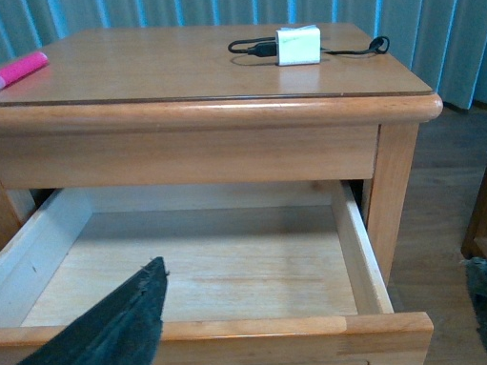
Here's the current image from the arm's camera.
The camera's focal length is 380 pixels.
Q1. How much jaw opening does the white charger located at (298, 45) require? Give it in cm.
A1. 5 centimeters

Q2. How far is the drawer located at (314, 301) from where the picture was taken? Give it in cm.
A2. 39 centimeters

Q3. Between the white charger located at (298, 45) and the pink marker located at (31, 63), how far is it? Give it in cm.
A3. 30 centimeters

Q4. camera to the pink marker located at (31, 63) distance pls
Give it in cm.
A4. 42 centimeters

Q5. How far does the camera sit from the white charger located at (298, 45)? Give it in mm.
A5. 421 millimeters

